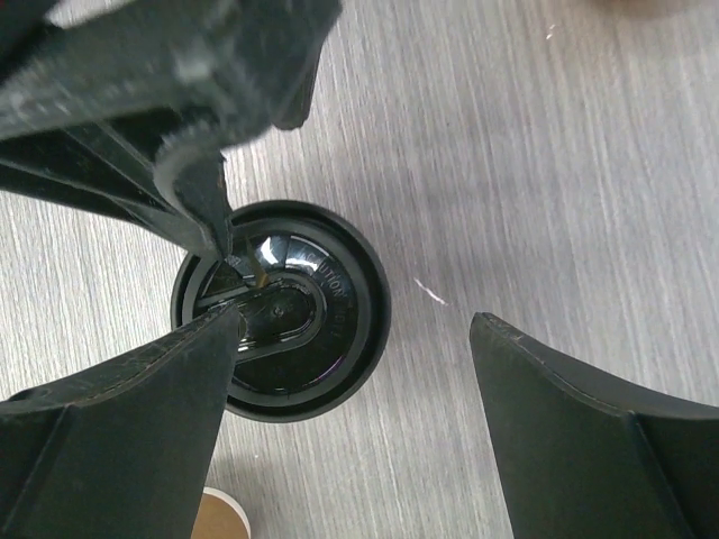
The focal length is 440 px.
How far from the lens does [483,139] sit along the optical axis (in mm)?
270

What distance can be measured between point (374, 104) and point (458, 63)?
0.06 meters

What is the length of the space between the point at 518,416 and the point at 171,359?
0.08 meters

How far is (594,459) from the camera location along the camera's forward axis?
2.84 inches

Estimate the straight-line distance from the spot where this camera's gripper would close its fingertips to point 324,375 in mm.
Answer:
29

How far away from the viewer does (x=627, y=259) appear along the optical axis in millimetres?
267

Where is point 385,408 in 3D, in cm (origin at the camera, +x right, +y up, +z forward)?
(1.5, -8.5, 26.8)

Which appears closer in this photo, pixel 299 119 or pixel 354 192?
pixel 299 119

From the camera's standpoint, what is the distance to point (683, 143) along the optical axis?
268 millimetres

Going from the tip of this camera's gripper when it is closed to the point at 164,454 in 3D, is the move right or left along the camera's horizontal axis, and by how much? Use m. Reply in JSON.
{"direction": "left", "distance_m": 0.040}

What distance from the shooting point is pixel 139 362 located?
3.71 inches

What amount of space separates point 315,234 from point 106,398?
0.334ft

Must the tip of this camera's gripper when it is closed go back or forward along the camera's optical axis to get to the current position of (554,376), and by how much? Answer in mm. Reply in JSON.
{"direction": "back", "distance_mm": 61}

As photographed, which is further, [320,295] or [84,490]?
[320,295]

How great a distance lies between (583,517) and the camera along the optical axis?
0.257 ft

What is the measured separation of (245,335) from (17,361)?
20.7cm

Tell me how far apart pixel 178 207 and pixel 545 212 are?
0.23 metres

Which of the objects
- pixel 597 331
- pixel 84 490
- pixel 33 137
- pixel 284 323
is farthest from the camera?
pixel 597 331

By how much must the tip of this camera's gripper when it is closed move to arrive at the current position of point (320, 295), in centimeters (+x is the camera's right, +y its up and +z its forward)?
(-1.2, 0.8, 1.5)

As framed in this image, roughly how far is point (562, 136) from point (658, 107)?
6.3 cm

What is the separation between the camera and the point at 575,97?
0.885ft

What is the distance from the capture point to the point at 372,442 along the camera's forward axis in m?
0.27

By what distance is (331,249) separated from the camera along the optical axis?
0.17 metres

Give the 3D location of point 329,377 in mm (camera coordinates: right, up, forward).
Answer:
(-12, -41, 165)

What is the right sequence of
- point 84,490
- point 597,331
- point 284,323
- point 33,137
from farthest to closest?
point 597,331, point 284,323, point 33,137, point 84,490

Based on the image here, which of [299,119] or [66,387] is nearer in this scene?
[66,387]

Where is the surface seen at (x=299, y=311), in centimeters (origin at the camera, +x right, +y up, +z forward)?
(-2.3, -1.6, 16.5)
